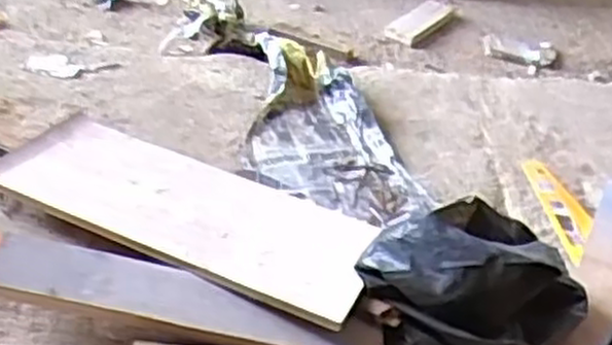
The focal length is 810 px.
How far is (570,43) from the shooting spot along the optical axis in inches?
55.44

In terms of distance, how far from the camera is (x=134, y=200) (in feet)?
2.686

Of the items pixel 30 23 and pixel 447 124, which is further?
pixel 30 23

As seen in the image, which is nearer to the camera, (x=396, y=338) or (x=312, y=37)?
(x=396, y=338)

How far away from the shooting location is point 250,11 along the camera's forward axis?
1275mm

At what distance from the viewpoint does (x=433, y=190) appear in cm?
96.1

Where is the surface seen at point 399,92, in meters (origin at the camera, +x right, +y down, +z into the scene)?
(0.128, -0.110, 1.124)

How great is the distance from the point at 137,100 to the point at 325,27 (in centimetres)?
40.7

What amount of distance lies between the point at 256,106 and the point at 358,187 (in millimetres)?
181

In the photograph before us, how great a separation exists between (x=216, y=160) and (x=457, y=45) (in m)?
0.535

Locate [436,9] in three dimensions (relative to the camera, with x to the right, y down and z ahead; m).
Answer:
(0.221, -0.276, 1.386)

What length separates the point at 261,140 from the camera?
3.189ft

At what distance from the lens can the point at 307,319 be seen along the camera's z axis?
735 millimetres

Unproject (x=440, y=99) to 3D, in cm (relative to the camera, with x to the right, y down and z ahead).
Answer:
(18.2, -10.0, 111.7)

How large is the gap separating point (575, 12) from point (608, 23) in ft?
0.204

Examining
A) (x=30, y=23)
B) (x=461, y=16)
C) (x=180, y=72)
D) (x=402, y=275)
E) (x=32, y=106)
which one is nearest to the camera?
(x=402, y=275)

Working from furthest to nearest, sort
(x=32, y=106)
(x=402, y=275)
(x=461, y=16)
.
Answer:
(x=461, y=16), (x=32, y=106), (x=402, y=275)

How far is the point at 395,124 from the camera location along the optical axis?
3.472 feet

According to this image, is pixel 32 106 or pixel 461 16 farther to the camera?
pixel 461 16

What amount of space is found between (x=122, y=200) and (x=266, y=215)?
0.150 m

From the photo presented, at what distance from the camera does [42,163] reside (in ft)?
2.757

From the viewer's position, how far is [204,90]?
1.041 metres

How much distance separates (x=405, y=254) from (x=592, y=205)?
1.219 feet
